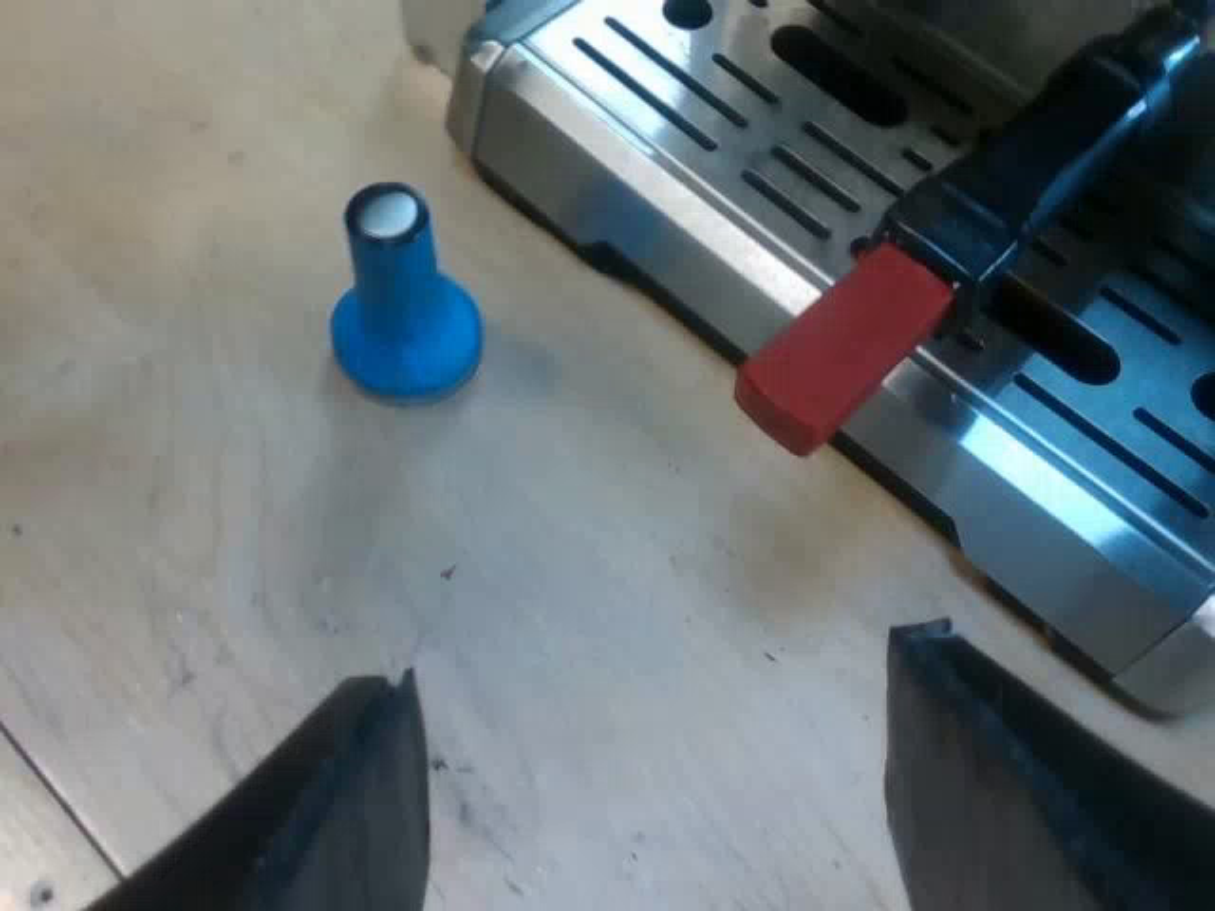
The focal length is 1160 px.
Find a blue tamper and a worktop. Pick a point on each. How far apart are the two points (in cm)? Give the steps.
Blue tamper: pixel (403, 304), depth ≈ 36.5 cm
Worktop: pixel (570, 570), depth ≈ 37.1 cm
Offset in the image plane ≈ 9.9 cm
Depth offset = 37.1 - 36.5 = 0.6 cm
Distance = √(offset in the image plane² + depth offset²) = √(9.9² + 0.6²) = 9.9 cm
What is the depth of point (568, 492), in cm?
38.4
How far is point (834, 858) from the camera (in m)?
0.34
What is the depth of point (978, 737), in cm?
9.7
